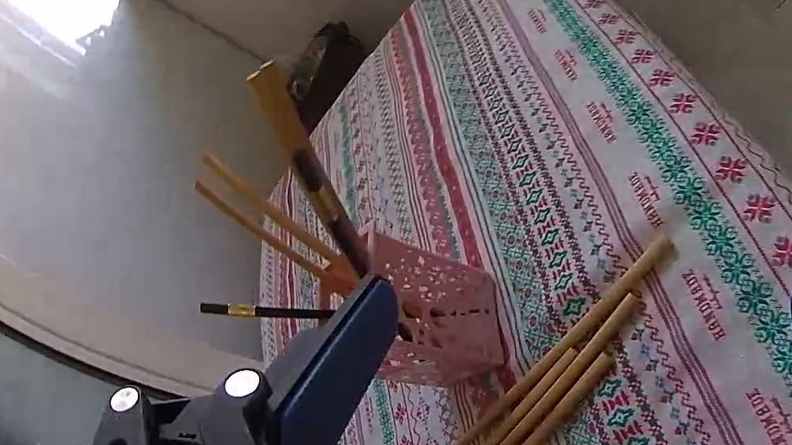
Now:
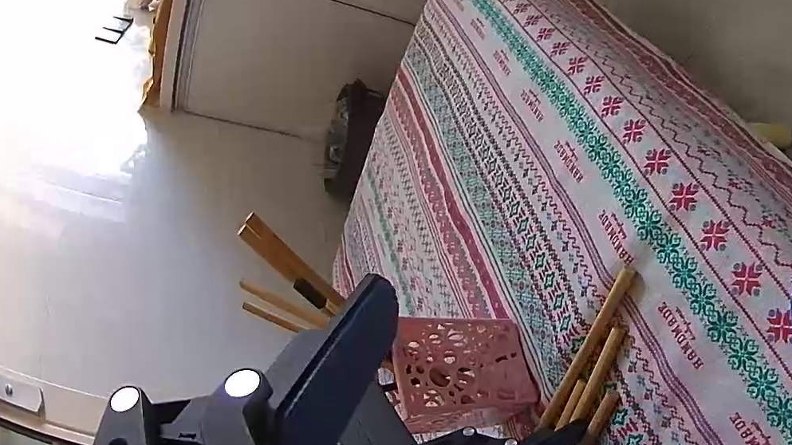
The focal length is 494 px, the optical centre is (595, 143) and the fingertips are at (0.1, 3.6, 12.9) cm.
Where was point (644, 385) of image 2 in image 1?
[647, 355]
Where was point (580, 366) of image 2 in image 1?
[581, 333]
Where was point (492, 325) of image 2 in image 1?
[471, 273]
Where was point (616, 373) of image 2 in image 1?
[616, 341]
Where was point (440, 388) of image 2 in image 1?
[410, 323]
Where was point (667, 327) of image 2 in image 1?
[690, 295]
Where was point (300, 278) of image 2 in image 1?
[297, 151]
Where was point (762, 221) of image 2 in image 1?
out of view
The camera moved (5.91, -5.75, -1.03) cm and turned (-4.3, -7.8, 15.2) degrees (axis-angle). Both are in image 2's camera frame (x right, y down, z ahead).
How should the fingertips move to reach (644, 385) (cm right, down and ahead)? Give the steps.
Same point in image 1: (647, 355)
Lens distortion: significant, but it mostly cancels in the depth
Corrected for the turn = (647, 355) rotated by (4.3, 7.8, -15.2) degrees = (763, 289)
Parallax in x = 763 - 644 = 119 px
Pixels from centre = 763 - 595 = 168 px
Depth = (focal length * move right - pixels from centre * move ahead) / parallax = (494 * 5.91 - 168 * (-1.03)) / 119 = (2919.54 - (-173.04)) / 119 = 3092.58 / 119 = 26.0 cm
Right of the camera: about 2.8 cm
Down from the camera: about 14.0 cm
From the fingertips = (right, down, depth) - fingertips = (2.8, 14.0, 26.0) - (0.1, 3.6, 12.9) = (2.7, 10.4, 13.1) cm
Between the fingers? no
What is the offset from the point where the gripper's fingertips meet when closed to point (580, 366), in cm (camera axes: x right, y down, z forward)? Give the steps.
Same point in image 1: (581, 333)
Lens distortion: significant, but it mostly cancels in the depth
Corrected for the turn = (581, 333) rotated by (4.3, 7.8, -15.2) degrees = (692, 282)
Parallax in x = 692 - 580 = 112 px
Pixels from centre = 692 - 595 = 97 px
Depth = (focal length * move right - pixels from centre * move ahead) / parallax = (494 * 5.91 - 97 * (-1.03)) / 112 = (2919.54 - (-99.91)) / 112 = 3019.45 / 112 = 27.0 cm
Right of the camera: about -0.9 cm
Down from the camera: about 13.1 cm
From the fingertips = (right, down, depth) - fingertips = (-0.9, 13.1, 27.0) - (0.1, 3.6, 12.9) = (-1.0, 9.5, 14.1) cm
Between the fingers? no
